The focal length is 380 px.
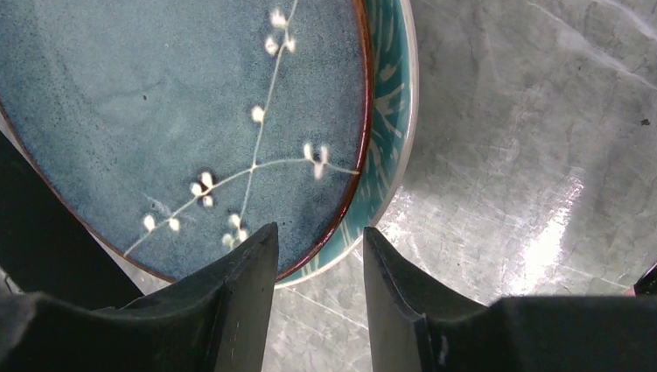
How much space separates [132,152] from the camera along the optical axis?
20.3 cm

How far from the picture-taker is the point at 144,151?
199mm

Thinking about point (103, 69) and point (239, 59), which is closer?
point (239, 59)

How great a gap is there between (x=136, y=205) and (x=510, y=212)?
0.619 ft

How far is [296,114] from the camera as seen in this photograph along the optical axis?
150 millimetres

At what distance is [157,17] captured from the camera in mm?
165

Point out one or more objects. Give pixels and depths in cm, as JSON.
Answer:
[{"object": "dark teal plate", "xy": [175, 91], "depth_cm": 17.8}, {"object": "teal-patterned plate", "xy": [391, 108], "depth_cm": 13.0}]

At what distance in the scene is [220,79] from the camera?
16.5 cm

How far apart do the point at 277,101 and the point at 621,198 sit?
13.4 cm

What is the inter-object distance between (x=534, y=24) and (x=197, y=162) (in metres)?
0.153

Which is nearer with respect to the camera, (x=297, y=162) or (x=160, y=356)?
(x=160, y=356)

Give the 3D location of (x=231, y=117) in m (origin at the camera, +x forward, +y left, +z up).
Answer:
(0.171, 0.044, 0.031)

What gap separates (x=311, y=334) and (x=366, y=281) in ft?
0.416

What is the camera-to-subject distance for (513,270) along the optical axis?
6.38 inches

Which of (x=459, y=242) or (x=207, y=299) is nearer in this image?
(x=207, y=299)

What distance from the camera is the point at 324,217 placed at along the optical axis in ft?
0.492

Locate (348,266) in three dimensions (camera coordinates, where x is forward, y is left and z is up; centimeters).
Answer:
(20.0, -1.1, -4.2)

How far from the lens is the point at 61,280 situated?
229 millimetres
